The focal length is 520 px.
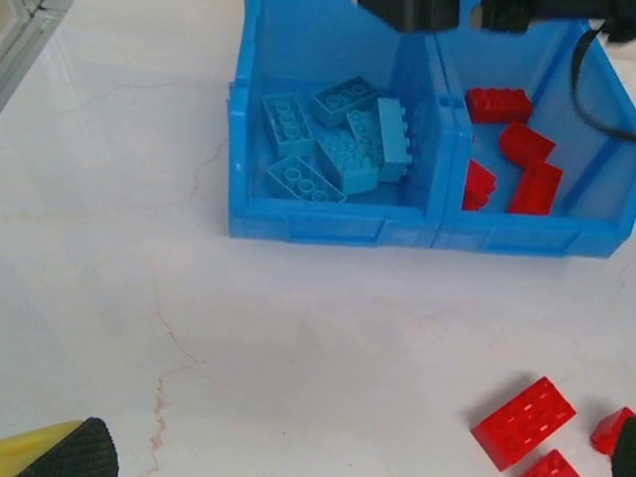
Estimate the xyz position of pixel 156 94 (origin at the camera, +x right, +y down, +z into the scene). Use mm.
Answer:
(-153, -137, 504)

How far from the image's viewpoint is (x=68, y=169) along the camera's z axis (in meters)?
0.438

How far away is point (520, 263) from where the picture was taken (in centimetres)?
42.1

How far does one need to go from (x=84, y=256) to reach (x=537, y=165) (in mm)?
386

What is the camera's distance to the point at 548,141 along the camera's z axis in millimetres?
477

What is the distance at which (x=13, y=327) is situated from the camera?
1.156 feet

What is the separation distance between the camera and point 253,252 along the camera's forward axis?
405mm

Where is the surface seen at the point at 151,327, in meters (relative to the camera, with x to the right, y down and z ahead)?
(-0.114, 0.061, 0.360)

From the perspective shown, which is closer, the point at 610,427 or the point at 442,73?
the point at 610,427

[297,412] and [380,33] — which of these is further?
[380,33]

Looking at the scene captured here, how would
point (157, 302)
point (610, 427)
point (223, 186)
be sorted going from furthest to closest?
point (223, 186) → point (157, 302) → point (610, 427)

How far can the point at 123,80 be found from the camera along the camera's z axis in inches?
20.12

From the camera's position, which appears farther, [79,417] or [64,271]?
[64,271]

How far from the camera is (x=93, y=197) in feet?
1.388

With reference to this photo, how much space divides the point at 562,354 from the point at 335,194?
0.706ft

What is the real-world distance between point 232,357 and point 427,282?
0.159 metres

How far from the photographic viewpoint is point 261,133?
472 millimetres

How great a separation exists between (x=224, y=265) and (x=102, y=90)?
0.231m

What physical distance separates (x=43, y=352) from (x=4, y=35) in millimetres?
423

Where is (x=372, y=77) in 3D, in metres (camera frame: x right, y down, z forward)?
(0.056, -0.164, 0.526)

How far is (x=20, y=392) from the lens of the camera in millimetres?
327

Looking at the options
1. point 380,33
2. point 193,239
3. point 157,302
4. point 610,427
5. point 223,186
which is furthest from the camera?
point 380,33

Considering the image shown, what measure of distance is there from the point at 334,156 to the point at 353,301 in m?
0.130
